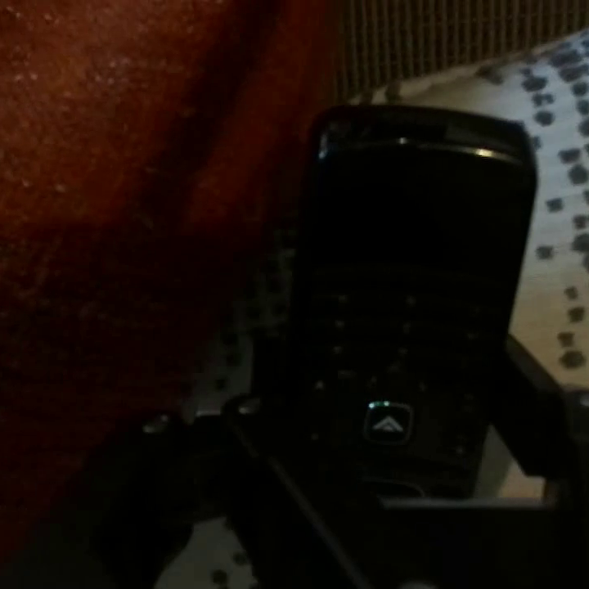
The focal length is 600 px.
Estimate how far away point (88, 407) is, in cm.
14.7
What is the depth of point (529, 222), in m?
0.144
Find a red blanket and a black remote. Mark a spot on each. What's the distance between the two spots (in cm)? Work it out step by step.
Red blanket: pixel (20, 152), depth ~ 14.2 cm
Black remote: pixel (423, 178), depth ~ 14.0 cm
Offset across the image ~ 9.5 cm
Depth offset = 14.2 - 14.0 = 0.2 cm
Straight-line distance = sqrt(offset across the image**2 + depth offset**2) = sqrt(9.5**2 + 0.2**2) = 9.5 cm
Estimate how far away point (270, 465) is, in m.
0.097
